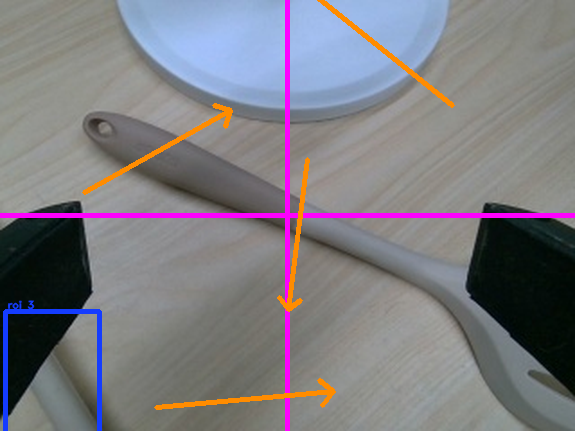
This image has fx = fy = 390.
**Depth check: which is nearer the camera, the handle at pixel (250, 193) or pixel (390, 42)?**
The handle at pixel (250, 193).

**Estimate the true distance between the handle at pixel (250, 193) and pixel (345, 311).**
0.071m.

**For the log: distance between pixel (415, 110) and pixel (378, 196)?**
0.062m.

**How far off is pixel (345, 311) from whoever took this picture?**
0.185m.

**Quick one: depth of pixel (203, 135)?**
0.208m.

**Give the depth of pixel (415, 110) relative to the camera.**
0.232m.

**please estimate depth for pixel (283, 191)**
0.189m.

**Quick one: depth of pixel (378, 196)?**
0.209m.

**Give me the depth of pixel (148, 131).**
0.185m.

